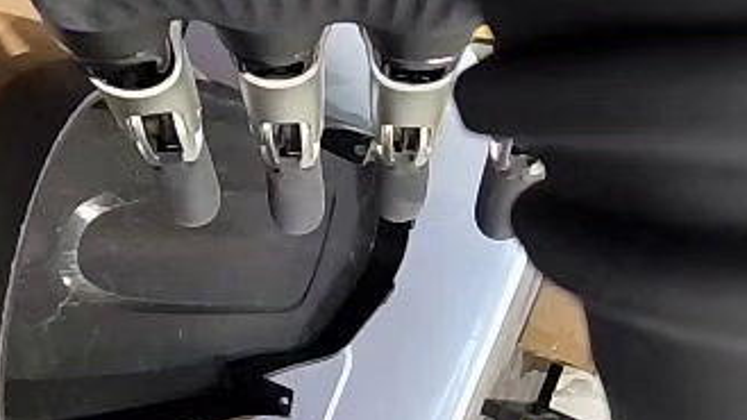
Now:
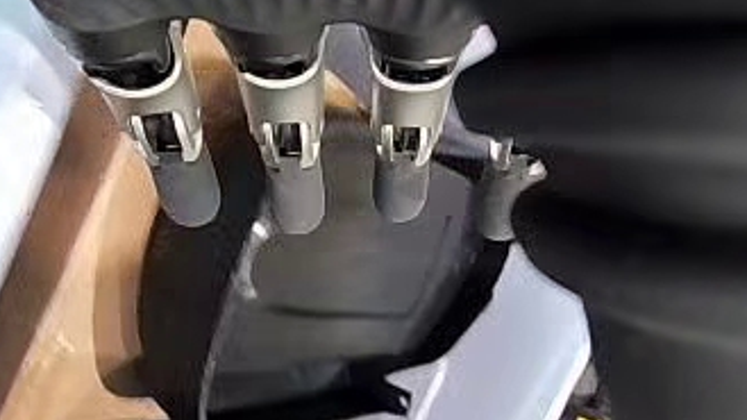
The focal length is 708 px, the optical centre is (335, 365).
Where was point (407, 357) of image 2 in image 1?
[297, 354]
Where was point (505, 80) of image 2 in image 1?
on the gripper
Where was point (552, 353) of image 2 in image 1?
[458, 340]
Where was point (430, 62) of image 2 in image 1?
on the gripper
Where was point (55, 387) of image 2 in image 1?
out of view
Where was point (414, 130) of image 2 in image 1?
on the gripper
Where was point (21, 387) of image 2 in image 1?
out of view
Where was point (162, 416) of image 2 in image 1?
out of view
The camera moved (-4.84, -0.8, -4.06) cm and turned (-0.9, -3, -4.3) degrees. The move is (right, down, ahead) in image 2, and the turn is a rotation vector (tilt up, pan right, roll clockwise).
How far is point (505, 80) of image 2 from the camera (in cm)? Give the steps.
Same point in image 1: it moves with the camera, so can't triangulate
Depth ≈ 6.2 cm
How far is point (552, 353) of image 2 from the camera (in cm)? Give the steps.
Same point in image 1: (458, 340)
Lens distortion: small
With the camera's turn undone = (458, 340) rotated by (0.9, 3, 4.3) degrees = (499, 339)
Shift in x = 499 - 552 = -53 px
Pixels from centre = 499 - 335 = 164 px
Depth = (focal length · move right - pixels from centre · move ahead) / shift = (708 · (-4.84) - 164 · (-4.06)) / (-53) = (-3426.72 - (-665.84)) / (-53) = -2760.88 / (-53) = 52.1 cm
